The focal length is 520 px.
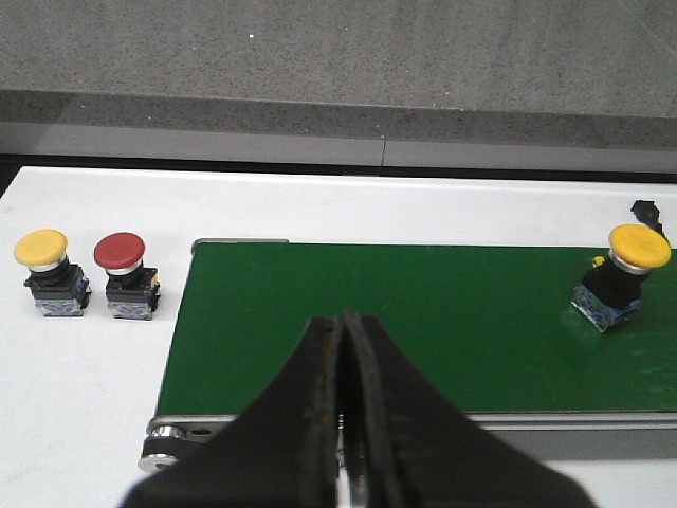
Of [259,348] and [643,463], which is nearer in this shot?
[259,348]

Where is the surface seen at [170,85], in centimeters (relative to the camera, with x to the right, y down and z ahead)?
(-17.9, -15.4, 55.3)

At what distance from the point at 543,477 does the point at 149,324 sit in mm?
439

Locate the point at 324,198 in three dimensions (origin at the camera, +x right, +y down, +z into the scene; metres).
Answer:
(-0.017, -0.036, 0.581)

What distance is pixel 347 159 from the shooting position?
1.987ft

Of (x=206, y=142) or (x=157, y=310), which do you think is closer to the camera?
(x=157, y=310)

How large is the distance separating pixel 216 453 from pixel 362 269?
355mm

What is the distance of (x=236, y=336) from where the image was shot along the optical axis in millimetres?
366

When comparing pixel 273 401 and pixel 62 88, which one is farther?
pixel 62 88

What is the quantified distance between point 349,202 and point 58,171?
330mm

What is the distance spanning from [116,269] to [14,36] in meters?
0.39

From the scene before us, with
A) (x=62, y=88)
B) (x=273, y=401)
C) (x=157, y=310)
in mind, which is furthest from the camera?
(x=62, y=88)

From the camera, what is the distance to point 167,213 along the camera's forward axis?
551mm

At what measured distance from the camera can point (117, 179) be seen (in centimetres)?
58.6

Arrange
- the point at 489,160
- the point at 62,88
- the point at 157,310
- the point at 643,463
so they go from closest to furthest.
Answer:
the point at 643,463 < the point at 157,310 < the point at 62,88 < the point at 489,160

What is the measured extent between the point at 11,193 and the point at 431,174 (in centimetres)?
46.6

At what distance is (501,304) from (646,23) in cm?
59.1

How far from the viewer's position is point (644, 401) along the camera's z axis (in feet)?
1.13

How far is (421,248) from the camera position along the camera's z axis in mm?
436

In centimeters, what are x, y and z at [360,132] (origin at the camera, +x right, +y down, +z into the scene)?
(2.3, -10.8, 57.3)

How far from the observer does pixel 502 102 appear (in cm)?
56.6

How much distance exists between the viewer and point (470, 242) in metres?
0.54

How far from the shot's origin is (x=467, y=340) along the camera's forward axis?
0.37 meters
